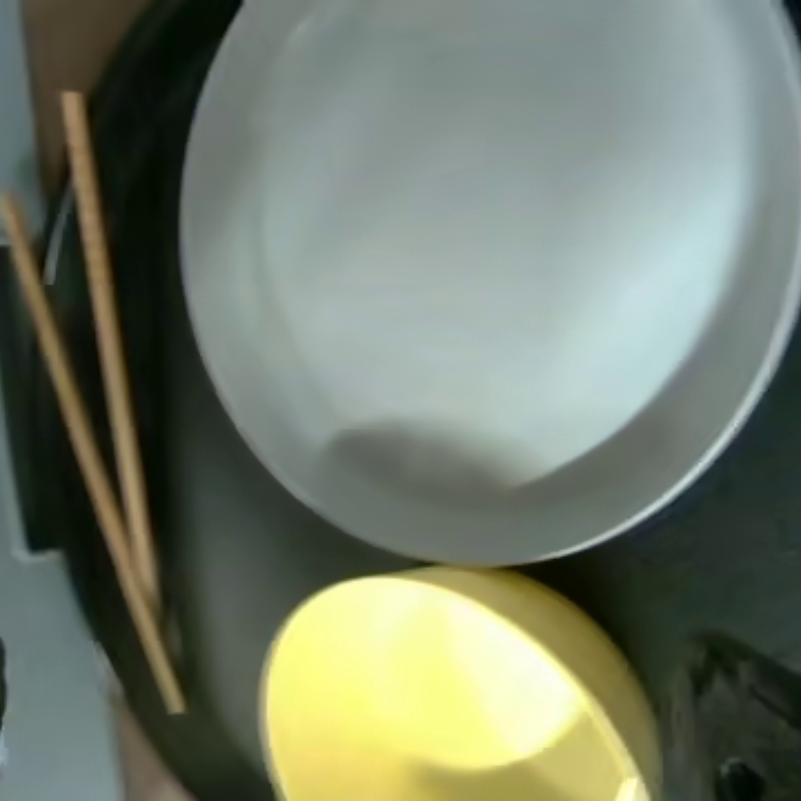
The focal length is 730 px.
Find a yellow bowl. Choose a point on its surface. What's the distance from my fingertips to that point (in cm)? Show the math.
Where the fingertips would meet: at (334, 664), depth ≈ 9.5 cm
Yellow bowl: at (455, 693), depth ≈ 23.7 cm
Forward = object depth - fingertip depth = 23.7 - 9.5 = 14.2 cm
Right of the fingertips ≈ 3.9 cm
Down from the fingertips ≈ 6.2 cm
Straight-line distance = √(forward² + right² + down²) = √(14.2² + 3.9² + 6.2²) = 16.0 cm
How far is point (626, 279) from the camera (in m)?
0.185
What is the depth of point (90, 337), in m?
0.313
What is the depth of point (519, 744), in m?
0.225
